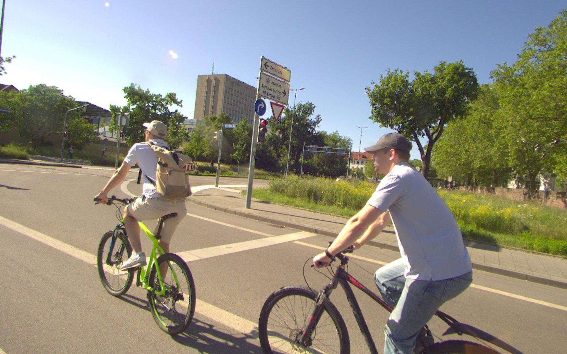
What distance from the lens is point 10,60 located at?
191 ft

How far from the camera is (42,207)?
8215 mm

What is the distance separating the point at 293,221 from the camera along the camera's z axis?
418 inches

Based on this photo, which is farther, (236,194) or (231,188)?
(231,188)

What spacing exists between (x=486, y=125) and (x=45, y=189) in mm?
41323

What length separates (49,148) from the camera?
46.6 metres

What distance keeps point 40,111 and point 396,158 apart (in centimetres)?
4501

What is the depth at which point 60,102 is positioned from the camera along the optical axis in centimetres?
3893

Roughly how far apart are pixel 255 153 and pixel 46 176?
213ft

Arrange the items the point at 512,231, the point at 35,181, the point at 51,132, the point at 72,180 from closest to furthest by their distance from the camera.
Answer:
the point at 512,231
the point at 35,181
the point at 72,180
the point at 51,132

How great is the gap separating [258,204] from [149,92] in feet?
147

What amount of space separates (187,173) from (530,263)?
342 inches

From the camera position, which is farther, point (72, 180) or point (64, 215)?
point (72, 180)

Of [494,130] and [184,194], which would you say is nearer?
[184,194]

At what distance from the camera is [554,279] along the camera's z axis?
6.96 meters

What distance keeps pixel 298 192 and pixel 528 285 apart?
9717 mm

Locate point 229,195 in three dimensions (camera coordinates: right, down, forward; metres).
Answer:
(-2.58, 0.84, 16.07)

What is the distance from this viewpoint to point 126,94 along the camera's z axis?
5109 centimetres

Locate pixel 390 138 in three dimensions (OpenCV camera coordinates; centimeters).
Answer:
(67, -23, 208)

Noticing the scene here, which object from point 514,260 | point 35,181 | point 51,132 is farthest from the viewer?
point 51,132

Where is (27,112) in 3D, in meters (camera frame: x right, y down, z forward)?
(-27.98, -6.78, 37.13)

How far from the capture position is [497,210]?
11.7 metres

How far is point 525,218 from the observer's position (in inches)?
492
